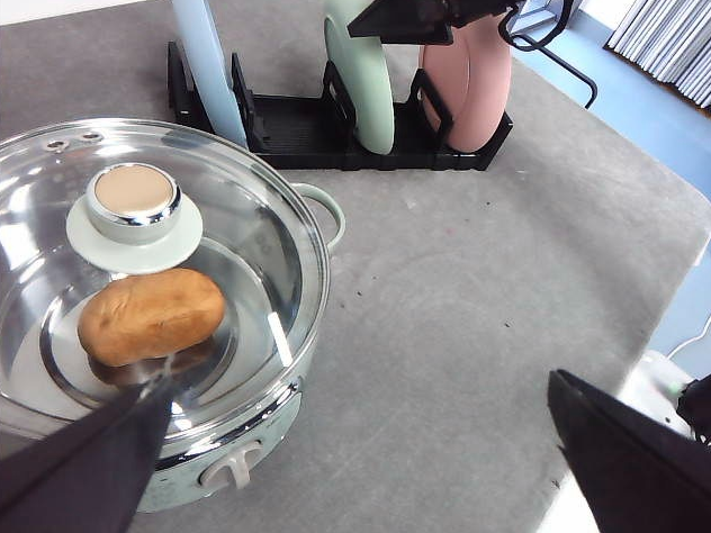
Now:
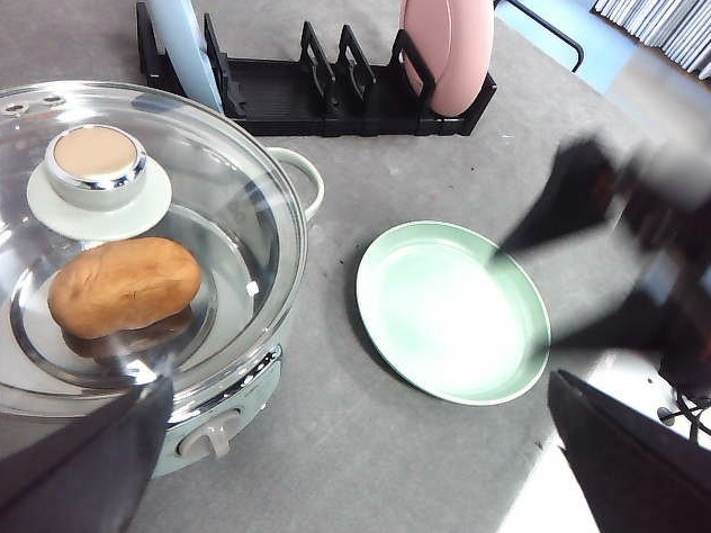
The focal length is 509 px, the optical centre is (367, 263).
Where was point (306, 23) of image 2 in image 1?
[329, 62]
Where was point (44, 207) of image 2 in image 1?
[82, 240]
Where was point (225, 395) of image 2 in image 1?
[246, 427]
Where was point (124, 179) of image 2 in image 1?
[160, 215]
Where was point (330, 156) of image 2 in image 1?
[348, 190]
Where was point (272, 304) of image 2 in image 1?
[294, 336]
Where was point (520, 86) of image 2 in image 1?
[535, 122]
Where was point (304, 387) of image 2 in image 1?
[321, 418]
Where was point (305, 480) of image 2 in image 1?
[321, 514]
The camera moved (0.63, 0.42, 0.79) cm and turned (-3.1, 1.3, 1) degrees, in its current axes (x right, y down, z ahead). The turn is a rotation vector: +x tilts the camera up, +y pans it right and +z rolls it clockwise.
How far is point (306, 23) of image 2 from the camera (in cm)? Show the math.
In image 1: (329, 62)
Lens distortion: small
Without the rotation = (329, 62) rotated by (3.1, -1.3, -1) degrees = (312, 30)
Parallax in y = 30 − 23 = 7 px, too small to triangulate
Estimated depth ≈ 59.3 cm
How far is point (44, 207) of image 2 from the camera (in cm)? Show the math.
In image 1: (82, 240)
Lens distortion: small
Without the rotation = (82, 240) rotated by (3.1, -1.3, -1) degrees = (65, 217)
Parallax in x = 65 − 44 = 21 px
Pixels from centre = 65 − 367 = -302 px
Depth = (focal length × move right − pixels from centre × move ahead) ÷ parallax = (509 × 0.63 − (-302) × 0.79) ÷ 21 = (320.67 − (-238.58)) ÷ 21 = 559.25 ÷ 21 = 26.6 cm
